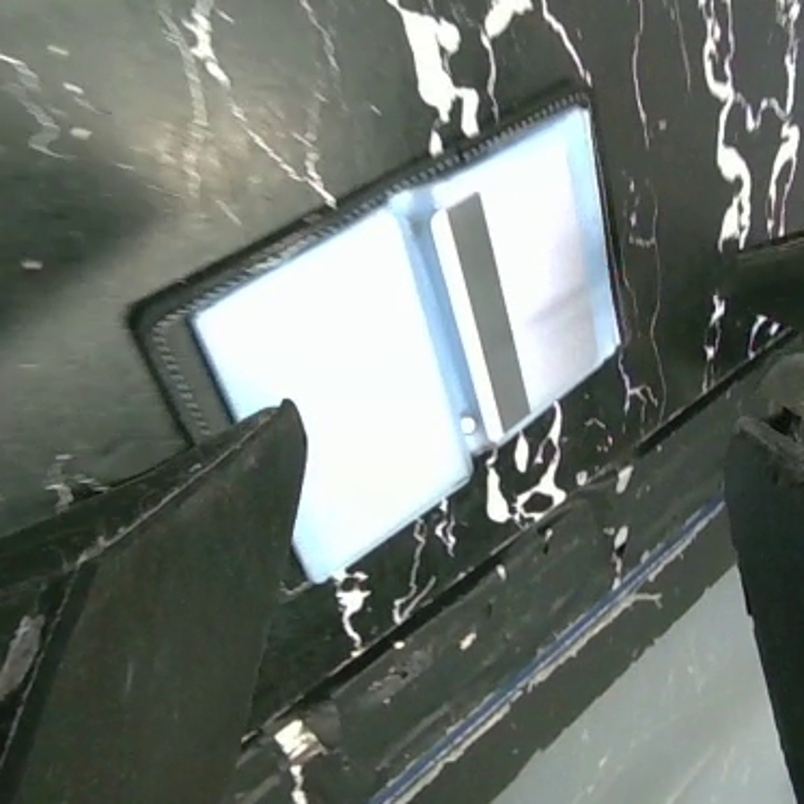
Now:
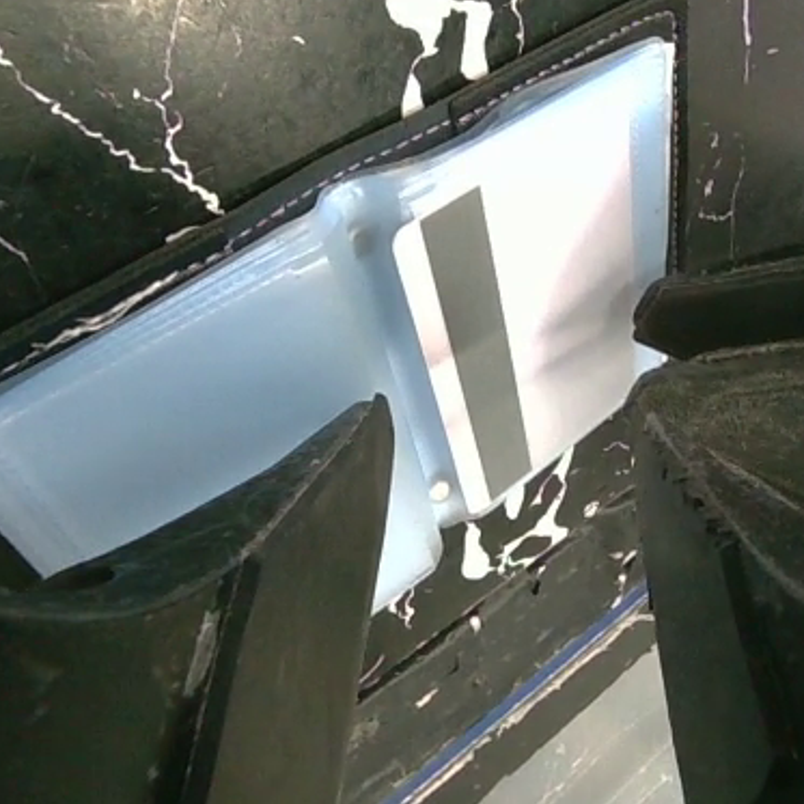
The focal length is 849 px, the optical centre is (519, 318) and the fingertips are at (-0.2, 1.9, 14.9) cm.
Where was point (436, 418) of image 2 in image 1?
[463, 354]
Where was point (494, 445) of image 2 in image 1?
[502, 385]
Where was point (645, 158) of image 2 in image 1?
[580, 183]
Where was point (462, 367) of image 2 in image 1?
[478, 320]
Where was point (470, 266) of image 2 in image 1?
[478, 247]
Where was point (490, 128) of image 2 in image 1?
[482, 158]
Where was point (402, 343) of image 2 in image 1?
[439, 296]
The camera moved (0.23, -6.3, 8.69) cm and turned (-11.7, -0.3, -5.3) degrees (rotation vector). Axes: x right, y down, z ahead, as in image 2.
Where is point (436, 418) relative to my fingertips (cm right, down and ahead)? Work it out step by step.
Same point in image 1: (463, 354)
Lens distortion: small
Without the rotation = (463, 354) rotated by (11.7, 0.3, 5.3) degrees = (472, 174)
Parallax in y = 174 - 418 = -244 px
Pixels from centre = 174 - 318 = -144 px
Depth = (focal length × move down - pixels from centre × move ahead) / parallax = (849 × (-6.3) - (-144) × 8.69) / (-244) = (-5348.7 - (-1251.36)) / (-244) = -4097.34 / (-244) = 16.8 cm
Right of the camera = (x - centre x) × depth / focal length = (436 - 519) × 16.8 / 849 = -1.6 cm
Down from the camera = (y - centre y) × depth / focal length = (418 - 318) × 16.8 / 849 = 2.0 cm
From the fingertips = (right, down, depth) - fingertips = (-1.6, 2.0, 16.8) - (-0.2, 1.9, 14.9) = (-1.4, 0.1, 1.9) cm
If I closed now, would that point be between the fingertips? maybe
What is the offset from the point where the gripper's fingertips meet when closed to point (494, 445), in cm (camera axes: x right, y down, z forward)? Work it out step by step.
Same point in image 1: (502, 385)
Lens distortion: small
Without the rotation = (502, 385) rotated by (11.7, 0.3, 5.3) degrees = (508, 210)
Parallax in y = 210 - 445 = -235 px
Pixels from centre = 210 - 318 = -108 px
Depth = (focal length × move down - pixels from centre × move ahead) / parallax = (849 × (-6.3) - (-108) × 8.69) / (-235) = (-5348.7 - (-938.52)) / (-235) = -4410.18 / (-235) = 18.8 cm
Right of the camera = (x - centre x) × depth / focal length = (494 - 519) × 18.8 / 849 = -0.6 cm
Down from the camera = (y - centre y) × depth / focal length = (445 - 318) × 18.8 / 849 = 2.8 cm
From the fingertips = (right, down, depth) - fingertips = (-0.6, 2.8, 18.8) - (-0.2, 1.9, 14.9) = (-0.4, 0.9, 3.9) cm
If I closed now, would that point be between the fingertips? no
